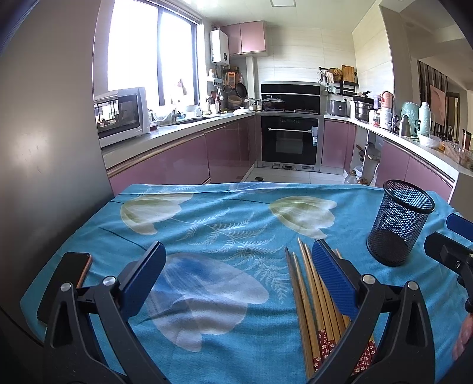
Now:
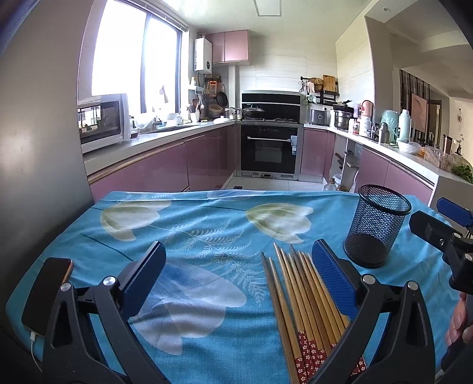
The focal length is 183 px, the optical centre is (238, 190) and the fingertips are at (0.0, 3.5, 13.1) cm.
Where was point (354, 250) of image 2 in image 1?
[377, 247]
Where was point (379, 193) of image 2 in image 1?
[403, 189]
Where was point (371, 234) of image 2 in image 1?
[394, 231]
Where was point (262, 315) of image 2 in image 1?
[284, 313]
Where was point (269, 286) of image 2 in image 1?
[292, 282]
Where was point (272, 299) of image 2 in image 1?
[295, 296]
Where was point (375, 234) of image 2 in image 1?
[398, 231]
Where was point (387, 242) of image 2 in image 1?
[409, 239]
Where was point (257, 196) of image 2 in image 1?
[280, 188]
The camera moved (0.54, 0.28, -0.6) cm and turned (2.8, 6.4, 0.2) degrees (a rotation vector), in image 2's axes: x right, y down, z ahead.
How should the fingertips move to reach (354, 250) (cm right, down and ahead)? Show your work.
In image 1: (377, 247)
Lens distortion: too large to triangulate
Depth by eye ≈ 21.7 cm
Right of the camera ≈ 17.0 cm
Down from the camera ≈ 8.7 cm
Offset = (right, down, depth) − fingertips = (17.0, 8.7, 21.7) − (0.0, 3.5, 13.1) = (17.0, 5.2, 8.6) cm
Is that point where the fingertips would close? no
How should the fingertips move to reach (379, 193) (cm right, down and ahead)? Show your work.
In image 1: (403, 189)
Lens distortion: too large to triangulate
Depth by eye ≈ 22.4 cm
Right of the camera ≈ 22.2 cm
Down from the camera ≈ 0.4 cm
Offset = (right, down, depth) − fingertips = (22.2, 0.4, 22.4) − (0.0, 3.5, 13.1) = (22.2, -3.1, 9.3) cm
Is that point where the fingertips would close? no
